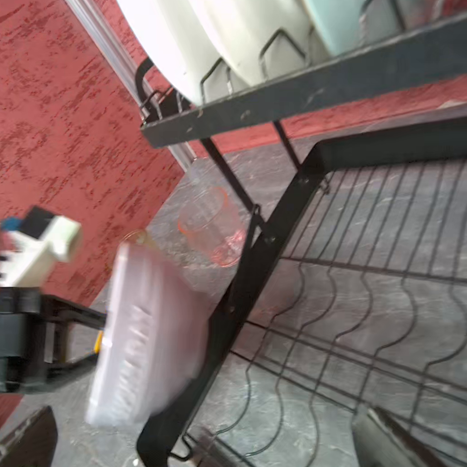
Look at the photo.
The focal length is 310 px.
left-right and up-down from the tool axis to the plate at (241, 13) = Right by 2 cm, then up by 11 cm.
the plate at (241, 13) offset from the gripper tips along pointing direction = 10 cm.
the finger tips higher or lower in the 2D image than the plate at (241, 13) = Lower.
